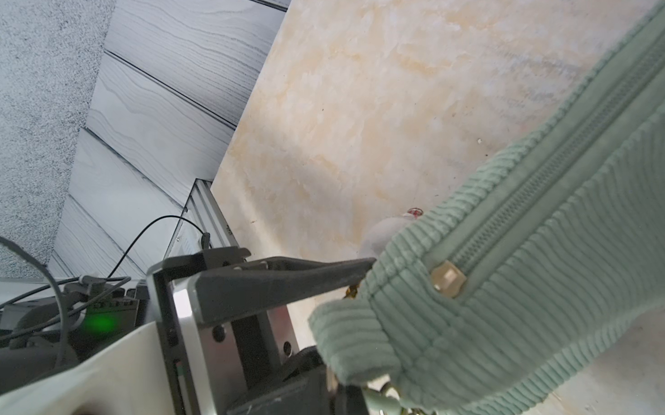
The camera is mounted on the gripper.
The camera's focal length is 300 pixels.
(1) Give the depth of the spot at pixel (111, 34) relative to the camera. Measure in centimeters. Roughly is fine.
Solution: 48cm.
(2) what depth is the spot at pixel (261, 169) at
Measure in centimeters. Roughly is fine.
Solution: 50cm.
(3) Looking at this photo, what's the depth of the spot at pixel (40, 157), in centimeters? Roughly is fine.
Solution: 53cm.
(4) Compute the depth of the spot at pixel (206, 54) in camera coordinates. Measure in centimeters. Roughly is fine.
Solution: 54cm.
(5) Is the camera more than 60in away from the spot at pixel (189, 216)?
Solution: No.
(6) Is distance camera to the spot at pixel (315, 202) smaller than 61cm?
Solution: Yes.
